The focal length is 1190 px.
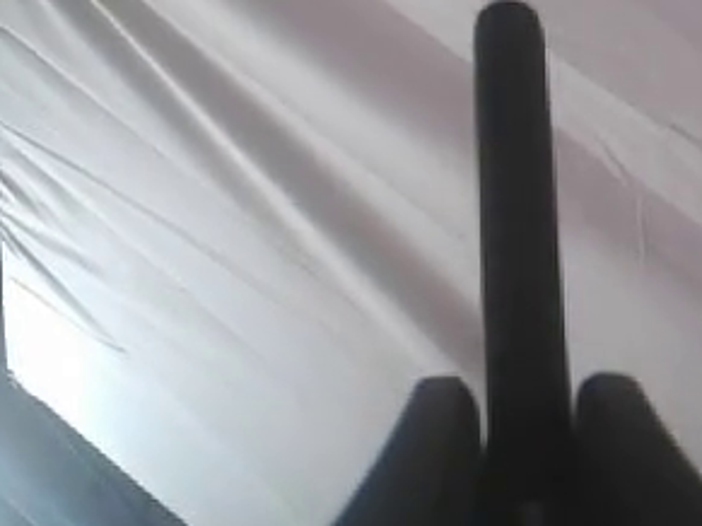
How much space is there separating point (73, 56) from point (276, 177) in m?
0.267

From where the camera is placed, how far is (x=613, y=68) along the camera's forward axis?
0.715m

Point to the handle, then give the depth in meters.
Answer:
(512, 179), 0.128 meters

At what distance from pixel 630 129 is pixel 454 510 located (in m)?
0.677

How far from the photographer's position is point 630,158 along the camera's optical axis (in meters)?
0.761

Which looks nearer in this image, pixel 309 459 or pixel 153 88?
pixel 153 88

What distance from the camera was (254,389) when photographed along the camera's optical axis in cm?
156.3

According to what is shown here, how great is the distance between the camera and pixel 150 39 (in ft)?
3.577

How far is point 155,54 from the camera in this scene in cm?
110.3

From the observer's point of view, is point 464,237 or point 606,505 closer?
point 606,505

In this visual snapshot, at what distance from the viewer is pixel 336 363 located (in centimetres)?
132.4

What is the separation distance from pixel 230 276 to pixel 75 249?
38.3 centimetres

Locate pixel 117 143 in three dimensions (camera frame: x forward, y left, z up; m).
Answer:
(1.305, 0.247, 0.129)

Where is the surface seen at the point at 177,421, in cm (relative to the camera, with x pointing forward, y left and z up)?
(188.7, 25.7, -23.4)

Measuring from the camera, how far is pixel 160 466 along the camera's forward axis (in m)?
2.154

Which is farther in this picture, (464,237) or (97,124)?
(97,124)

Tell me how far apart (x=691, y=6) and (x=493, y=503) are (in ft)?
1.902

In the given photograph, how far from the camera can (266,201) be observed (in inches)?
45.69
